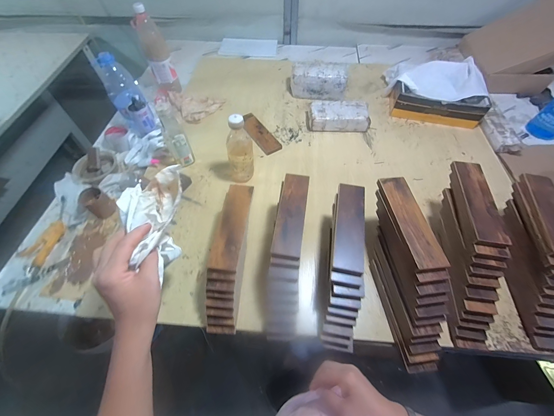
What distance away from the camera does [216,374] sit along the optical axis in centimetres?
123.4

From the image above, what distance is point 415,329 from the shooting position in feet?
1.560

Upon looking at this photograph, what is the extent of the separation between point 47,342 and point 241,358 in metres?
1.072

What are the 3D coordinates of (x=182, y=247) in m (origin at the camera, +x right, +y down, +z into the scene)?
(-0.251, 0.105, 0.651)

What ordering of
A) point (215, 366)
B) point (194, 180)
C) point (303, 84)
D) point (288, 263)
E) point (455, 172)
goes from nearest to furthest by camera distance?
point (288, 263) < point (455, 172) < point (194, 180) < point (303, 84) < point (215, 366)

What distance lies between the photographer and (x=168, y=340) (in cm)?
120.7

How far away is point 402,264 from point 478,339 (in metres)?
0.229

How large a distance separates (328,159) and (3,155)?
1.654 metres

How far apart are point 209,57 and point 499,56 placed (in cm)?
141.7

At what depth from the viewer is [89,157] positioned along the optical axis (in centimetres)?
81.9

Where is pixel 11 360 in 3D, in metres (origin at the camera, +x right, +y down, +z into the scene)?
(-1.310, 0.754, 1.211)

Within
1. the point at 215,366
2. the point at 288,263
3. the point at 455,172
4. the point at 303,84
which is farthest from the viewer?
the point at 215,366

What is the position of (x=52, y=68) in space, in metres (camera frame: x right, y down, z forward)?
(-1.106, -0.685, 1.208)

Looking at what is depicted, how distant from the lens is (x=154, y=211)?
358 millimetres

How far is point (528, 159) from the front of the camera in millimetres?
851

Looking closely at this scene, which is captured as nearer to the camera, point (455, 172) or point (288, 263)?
point (288, 263)

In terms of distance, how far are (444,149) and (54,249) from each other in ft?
4.115

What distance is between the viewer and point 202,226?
692 mm

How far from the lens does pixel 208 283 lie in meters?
0.511

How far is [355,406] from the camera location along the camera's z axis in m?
0.368

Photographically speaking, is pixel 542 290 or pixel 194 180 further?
pixel 194 180

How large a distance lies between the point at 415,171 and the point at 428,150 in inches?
4.89
